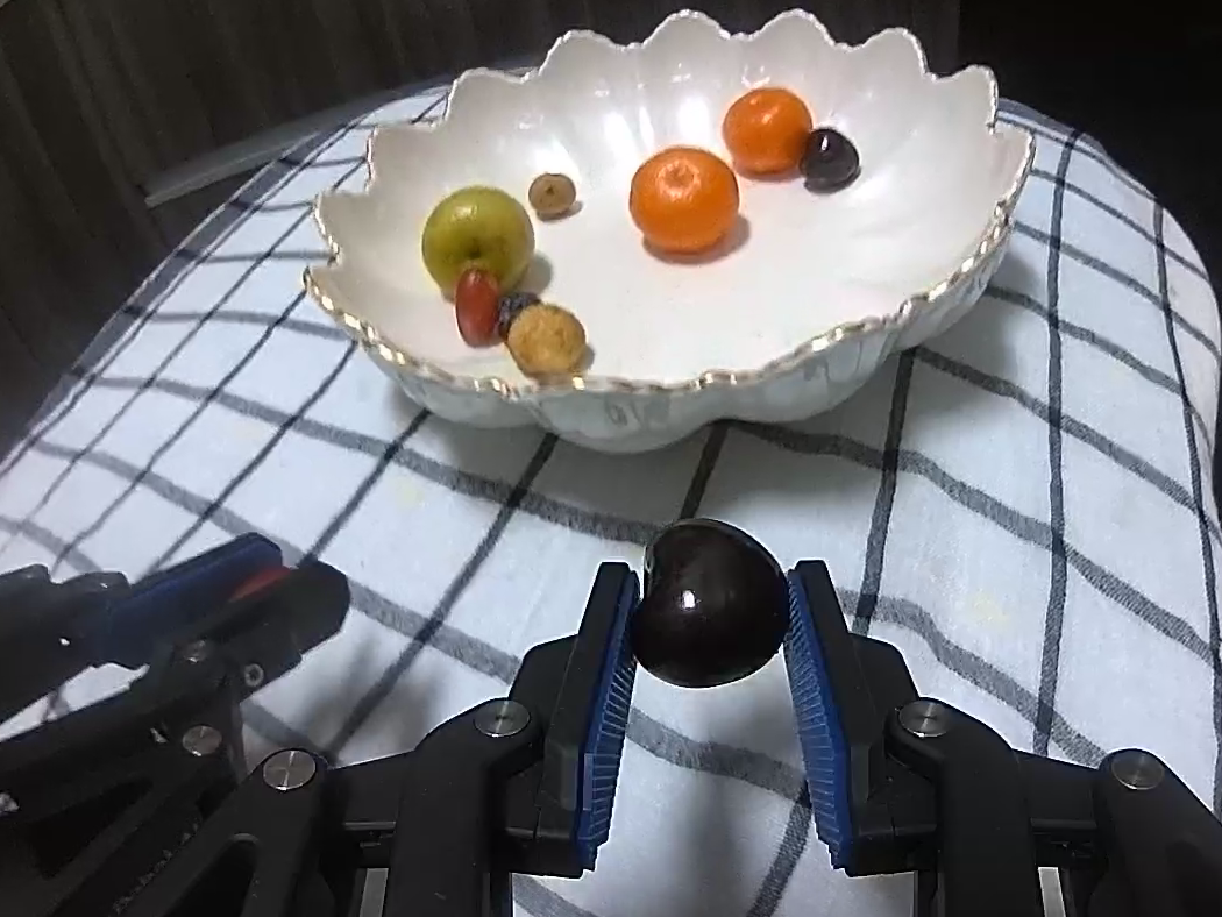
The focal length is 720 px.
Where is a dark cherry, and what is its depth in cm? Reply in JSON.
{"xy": [709, 619], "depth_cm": 10.6}
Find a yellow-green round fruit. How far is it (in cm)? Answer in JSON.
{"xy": [476, 226], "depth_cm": 26.9}
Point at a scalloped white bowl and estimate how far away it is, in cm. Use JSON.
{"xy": [773, 326], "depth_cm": 26.5}
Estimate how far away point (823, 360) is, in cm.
17.3
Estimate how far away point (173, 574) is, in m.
0.129
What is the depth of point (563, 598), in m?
0.203
